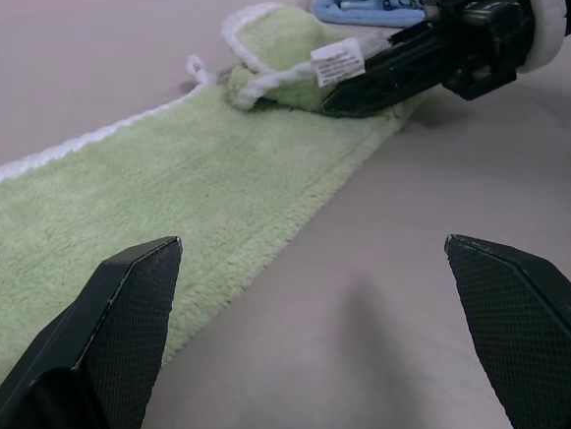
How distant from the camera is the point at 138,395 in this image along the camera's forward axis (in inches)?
2.89

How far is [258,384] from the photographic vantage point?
115 mm

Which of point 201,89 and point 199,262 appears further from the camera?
point 201,89

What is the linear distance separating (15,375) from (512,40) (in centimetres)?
22.5

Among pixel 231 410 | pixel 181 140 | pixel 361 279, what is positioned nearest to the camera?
pixel 231 410

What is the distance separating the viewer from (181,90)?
0.873 feet

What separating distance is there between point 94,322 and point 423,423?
0.095m

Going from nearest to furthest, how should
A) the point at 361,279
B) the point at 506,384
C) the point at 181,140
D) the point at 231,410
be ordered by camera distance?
the point at 506,384 → the point at 231,410 → the point at 361,279 → the point at 181,140

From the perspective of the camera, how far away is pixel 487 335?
0.085 meters

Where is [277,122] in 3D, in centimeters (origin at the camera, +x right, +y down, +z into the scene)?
(-0.4, -5.2, 21.9)

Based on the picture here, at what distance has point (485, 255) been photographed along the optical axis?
86 mm

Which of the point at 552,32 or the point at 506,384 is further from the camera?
the point at 552,32

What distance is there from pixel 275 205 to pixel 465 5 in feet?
0.443

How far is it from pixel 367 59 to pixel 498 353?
171 millimetres

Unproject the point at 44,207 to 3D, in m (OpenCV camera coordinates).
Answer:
(-0.100, -0.003, 0.159)

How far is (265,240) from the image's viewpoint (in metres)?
0.155

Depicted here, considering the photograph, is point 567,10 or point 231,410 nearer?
point 231,410

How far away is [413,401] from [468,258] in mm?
49

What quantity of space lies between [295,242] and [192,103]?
12.7cm

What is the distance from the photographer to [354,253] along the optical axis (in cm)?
15.6

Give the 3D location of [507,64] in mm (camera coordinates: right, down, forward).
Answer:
(112, -76, 195)

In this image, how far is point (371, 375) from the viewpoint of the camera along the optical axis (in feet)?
0.393

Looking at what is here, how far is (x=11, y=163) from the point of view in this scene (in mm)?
183
